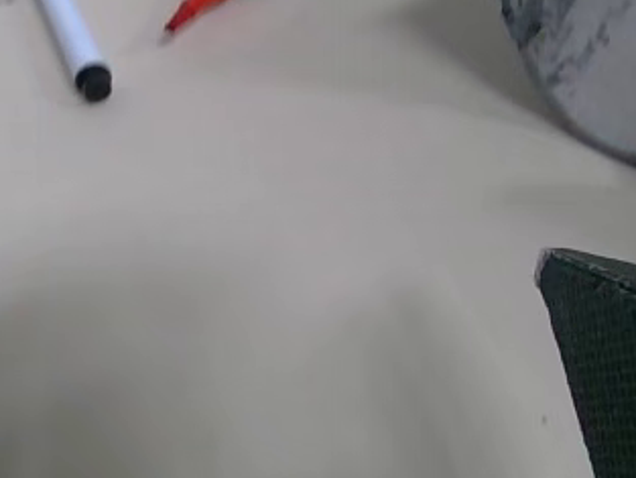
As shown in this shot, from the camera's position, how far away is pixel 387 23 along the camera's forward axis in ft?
0.681

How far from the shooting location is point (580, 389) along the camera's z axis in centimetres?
10.1

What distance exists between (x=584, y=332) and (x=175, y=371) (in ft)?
0.241

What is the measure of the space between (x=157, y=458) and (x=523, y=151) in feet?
0.328

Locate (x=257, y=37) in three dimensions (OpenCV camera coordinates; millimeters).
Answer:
(-16, -53, 208)

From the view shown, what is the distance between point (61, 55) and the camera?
0.208m

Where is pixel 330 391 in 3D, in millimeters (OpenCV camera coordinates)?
(2, 27, 145)

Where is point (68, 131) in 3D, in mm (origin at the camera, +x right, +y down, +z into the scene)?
(-61, -26, 190)

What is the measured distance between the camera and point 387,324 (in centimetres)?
15.3

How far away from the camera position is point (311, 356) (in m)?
0.148

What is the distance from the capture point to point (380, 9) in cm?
21.1

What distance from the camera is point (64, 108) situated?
0.639 feet

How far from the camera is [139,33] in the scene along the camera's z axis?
212mm

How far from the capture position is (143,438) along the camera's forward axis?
0.446ft

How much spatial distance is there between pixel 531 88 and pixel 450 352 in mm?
72
